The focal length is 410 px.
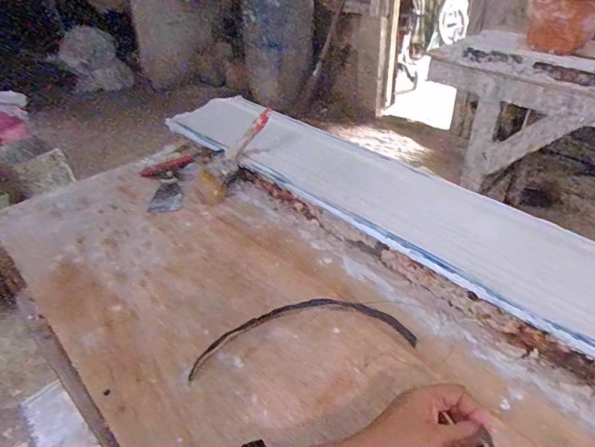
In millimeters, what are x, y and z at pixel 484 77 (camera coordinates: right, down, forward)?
(582, -454, 1293)

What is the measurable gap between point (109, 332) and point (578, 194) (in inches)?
86.08

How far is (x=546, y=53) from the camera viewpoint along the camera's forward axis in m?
1.210

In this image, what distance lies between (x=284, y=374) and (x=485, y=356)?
0.236m

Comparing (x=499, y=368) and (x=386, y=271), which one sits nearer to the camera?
(x=499, y=368)

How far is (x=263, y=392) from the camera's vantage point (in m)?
0.453

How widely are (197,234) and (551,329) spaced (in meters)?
0.497

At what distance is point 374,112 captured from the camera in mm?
2780

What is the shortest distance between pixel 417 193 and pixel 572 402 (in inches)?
13.30

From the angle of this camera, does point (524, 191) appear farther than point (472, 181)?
Yes

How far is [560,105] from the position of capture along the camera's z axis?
3.892ft

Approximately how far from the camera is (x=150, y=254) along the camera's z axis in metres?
0.624

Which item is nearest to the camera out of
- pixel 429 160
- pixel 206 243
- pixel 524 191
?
pixel 206 243

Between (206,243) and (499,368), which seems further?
(206,243)

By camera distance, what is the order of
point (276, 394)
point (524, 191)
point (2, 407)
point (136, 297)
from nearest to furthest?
point (276, 394)
point (136, 297)
point (2, 407)
point (524, 191)

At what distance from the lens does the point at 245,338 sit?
509 millimetres

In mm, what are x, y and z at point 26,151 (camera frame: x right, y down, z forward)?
(-1388, -370, 2126)

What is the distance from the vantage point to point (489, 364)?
0.478 metres

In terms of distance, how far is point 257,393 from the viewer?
1.485ft

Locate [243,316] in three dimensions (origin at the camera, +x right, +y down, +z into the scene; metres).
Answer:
(-0.069, 0.120, 0.535)

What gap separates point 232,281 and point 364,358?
212 mm

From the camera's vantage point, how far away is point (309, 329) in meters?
0.519

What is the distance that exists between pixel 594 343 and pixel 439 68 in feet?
3.865
